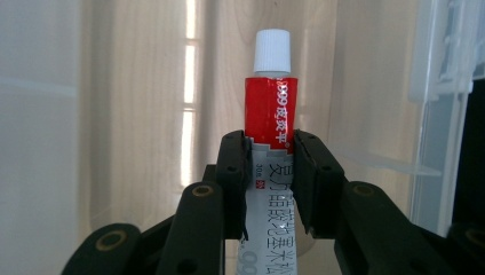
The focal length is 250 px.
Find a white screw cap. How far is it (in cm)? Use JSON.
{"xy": [272, 50], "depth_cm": 9.2}
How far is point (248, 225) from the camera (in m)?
0.10
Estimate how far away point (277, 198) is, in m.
0.10
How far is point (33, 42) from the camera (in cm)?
17.3
